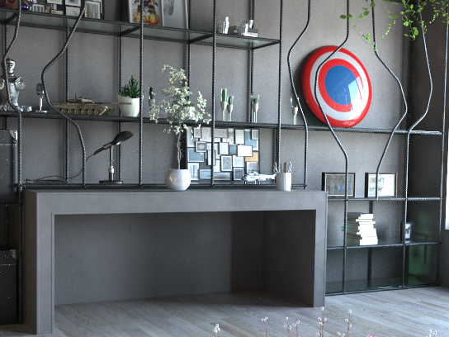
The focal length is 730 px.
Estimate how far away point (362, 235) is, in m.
6.373
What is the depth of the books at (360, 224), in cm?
638.4
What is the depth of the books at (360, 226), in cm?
638.4
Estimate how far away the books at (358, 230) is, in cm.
638.0
